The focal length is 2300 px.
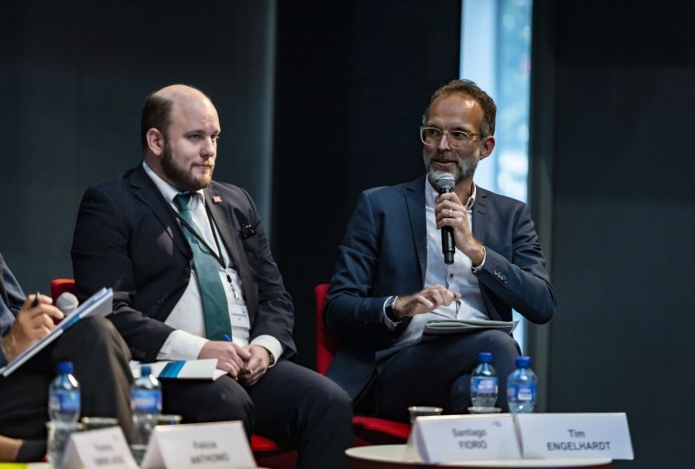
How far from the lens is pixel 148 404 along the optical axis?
201 inches

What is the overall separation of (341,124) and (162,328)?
3.27 meters

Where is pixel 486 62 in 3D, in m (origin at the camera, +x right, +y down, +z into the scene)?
(0.64, -0.79, 10.62)

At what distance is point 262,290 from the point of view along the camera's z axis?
7793mm

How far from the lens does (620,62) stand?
1059 centimetres

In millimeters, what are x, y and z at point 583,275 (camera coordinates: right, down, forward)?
(1095, 192, 10656)

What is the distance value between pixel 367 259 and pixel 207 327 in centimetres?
92

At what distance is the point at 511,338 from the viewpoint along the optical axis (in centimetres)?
716

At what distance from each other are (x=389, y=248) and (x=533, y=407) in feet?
4.05

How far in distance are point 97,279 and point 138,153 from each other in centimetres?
318

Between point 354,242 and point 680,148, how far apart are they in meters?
2.88

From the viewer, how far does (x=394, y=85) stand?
9937 mm

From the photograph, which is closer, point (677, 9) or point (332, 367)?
point (332, 367)

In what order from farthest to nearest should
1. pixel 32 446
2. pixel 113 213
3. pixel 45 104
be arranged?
pixel 45 104
pixel 113 213
pixel 32 446

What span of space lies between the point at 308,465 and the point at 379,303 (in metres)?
0.88

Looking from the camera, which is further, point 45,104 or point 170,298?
point 45,104

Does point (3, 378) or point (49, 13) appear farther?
point (49, 13)

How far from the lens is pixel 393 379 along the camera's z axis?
7.42 metres

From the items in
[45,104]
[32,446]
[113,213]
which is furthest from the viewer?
[45,104]

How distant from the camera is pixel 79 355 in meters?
5.64

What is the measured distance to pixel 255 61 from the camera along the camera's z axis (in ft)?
35.1

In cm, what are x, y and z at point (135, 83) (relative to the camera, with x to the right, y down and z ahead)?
(-93, -66, 1009)

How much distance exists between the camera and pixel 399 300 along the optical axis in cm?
741
